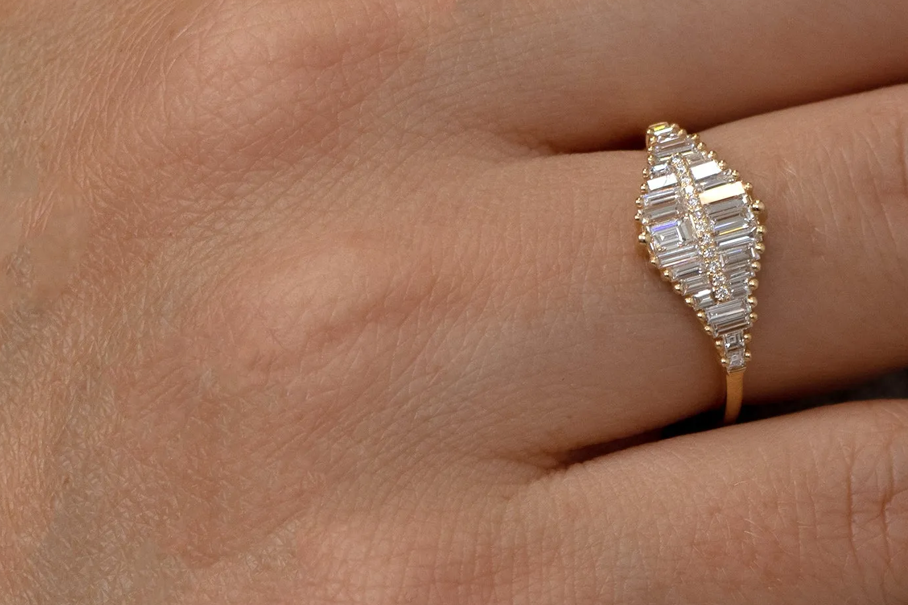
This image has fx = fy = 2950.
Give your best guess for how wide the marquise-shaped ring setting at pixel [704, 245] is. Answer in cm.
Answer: Maybe 0.7 centimeters.
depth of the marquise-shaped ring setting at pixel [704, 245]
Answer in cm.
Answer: 17.9 centimeters.
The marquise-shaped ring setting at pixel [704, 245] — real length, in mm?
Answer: Roughly 19 millimeters.
